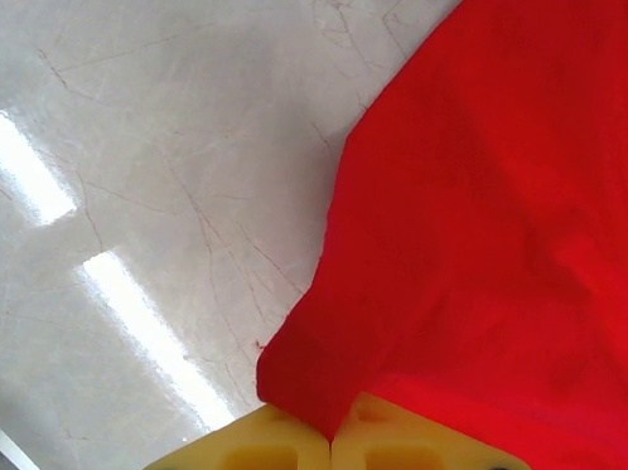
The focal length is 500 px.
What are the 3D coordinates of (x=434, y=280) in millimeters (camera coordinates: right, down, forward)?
(39, 15, 158)

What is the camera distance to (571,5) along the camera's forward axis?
140mm

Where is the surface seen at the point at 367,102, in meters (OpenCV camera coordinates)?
(0.015, -0.038, 0.141)

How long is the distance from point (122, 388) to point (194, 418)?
0.082 ft

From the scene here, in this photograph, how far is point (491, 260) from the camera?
160 millimetres

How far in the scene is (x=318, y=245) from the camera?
0.152m

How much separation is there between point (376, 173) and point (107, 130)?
7.6cm

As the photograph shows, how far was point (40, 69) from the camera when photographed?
0.124m

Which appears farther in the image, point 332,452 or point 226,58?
point 226,58

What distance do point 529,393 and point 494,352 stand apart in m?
0.022

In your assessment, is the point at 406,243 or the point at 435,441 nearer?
the point at 435,441

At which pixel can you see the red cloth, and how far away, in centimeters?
(536, 217), 15.8 centimeters

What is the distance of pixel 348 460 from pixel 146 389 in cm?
10.9

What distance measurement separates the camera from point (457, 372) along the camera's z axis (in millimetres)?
165

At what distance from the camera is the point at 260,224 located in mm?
147

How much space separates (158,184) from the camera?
0.453ft

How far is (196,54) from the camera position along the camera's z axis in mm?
130

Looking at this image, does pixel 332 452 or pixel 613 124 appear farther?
pixel 613 124
